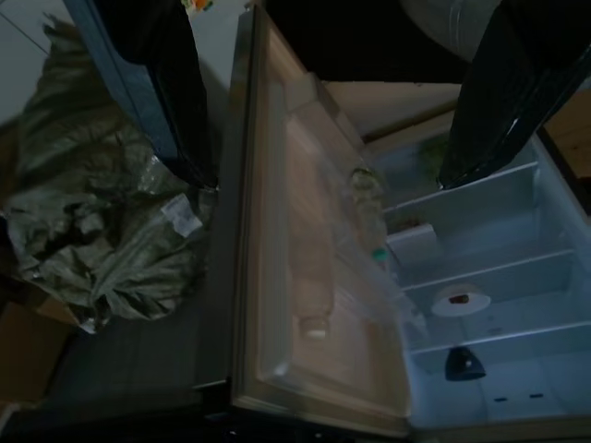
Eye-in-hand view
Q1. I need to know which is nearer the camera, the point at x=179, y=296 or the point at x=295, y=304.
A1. The point at x=295, y=304

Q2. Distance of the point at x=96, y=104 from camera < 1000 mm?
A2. Yes

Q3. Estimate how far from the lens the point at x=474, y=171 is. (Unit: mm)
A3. 96 mm

